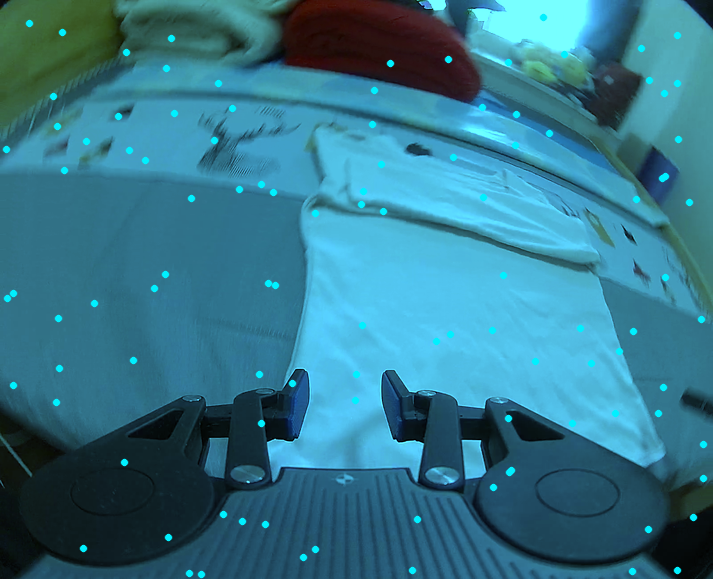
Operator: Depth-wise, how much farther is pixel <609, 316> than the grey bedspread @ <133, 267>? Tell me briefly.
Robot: Just about 11.4 cm.
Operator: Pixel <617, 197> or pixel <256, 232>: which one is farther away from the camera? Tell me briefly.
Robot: pixel <617, 197>
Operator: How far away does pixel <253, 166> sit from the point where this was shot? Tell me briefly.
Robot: About 43.1 cm.
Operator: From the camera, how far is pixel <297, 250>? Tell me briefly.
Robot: Around 34.9 cm.
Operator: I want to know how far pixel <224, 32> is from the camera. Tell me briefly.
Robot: I'd say 64.7 cm.
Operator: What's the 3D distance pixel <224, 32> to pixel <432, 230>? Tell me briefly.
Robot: The distance is about 82.0 cm.
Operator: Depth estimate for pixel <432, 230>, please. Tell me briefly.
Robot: Pixel <432, 230> sits about 41.7 cm away.
